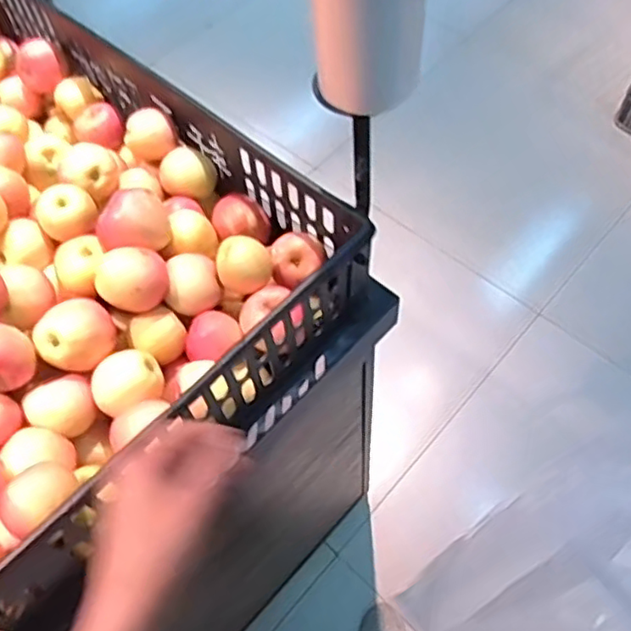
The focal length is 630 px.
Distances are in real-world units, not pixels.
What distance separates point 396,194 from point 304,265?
144.6 centimetres

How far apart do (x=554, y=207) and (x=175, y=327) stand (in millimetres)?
1548

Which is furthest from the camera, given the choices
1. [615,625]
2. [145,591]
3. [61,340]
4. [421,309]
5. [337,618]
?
[421,309]

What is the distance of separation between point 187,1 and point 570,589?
268.1 centimetres

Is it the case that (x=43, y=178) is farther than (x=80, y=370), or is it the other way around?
(x=43, y=178)

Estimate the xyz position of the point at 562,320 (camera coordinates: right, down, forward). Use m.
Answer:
(0.619, 0.011, 1.586)

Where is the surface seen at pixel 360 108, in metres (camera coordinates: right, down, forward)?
(0.041, -0.189, 0.575)

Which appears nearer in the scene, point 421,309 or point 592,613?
point 592,613

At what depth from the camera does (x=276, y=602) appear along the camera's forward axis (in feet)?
4.377

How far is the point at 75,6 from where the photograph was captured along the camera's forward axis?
8.329 feet

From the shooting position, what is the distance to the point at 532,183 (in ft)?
6.259

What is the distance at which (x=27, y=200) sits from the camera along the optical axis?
70.9cm

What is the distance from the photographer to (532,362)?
1512 millimetres

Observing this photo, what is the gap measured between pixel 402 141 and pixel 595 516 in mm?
1727

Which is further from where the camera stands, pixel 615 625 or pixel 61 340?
pixel 61 340

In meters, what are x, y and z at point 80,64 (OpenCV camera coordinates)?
(-0.318, -0.341, 0.852)

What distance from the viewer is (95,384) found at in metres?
0.615

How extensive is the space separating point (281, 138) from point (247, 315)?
1.506 meters

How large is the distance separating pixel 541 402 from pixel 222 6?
6.702 ft

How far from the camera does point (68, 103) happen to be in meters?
0.848

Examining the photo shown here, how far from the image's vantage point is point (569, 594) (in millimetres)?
438

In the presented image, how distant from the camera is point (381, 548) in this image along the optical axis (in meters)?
1.348

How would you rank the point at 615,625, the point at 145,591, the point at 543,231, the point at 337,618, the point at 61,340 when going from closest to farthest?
the point at 145,591 → the point at 615,625 → the point at 61,340 → the point at 337,618 → the point at 543,231
